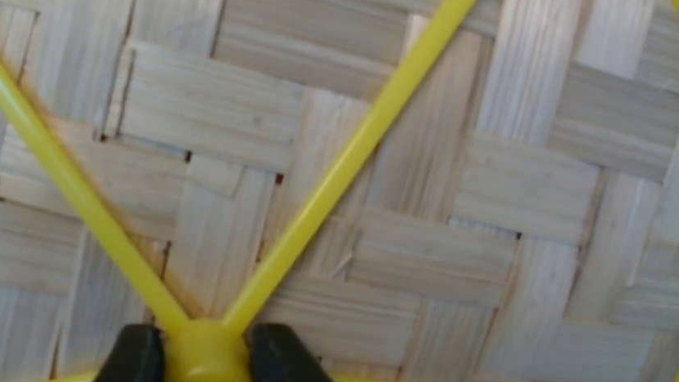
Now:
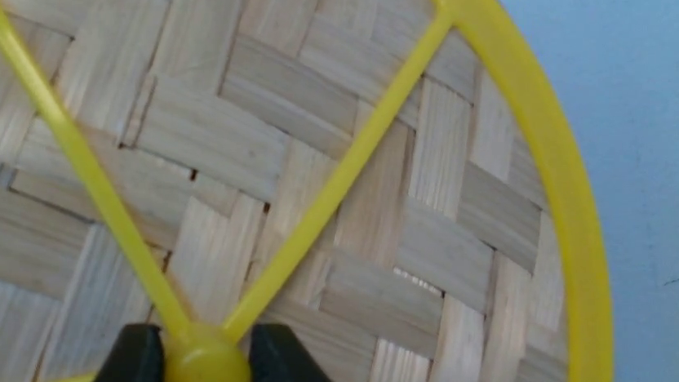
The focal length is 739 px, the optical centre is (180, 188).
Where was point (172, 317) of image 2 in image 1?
moved
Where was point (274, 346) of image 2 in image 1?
on the gripper
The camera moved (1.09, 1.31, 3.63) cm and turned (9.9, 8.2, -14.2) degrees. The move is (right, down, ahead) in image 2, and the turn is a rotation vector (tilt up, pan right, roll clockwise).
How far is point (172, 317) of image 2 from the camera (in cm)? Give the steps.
Same point in image 1: it moved, so can't triangulate
Estimated depth ≈ 12.0 cm
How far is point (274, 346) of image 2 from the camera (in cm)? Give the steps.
Same point in image 1: it moves with the camera, so can't triangulate
Estimated depth ≈ 10.4 cm
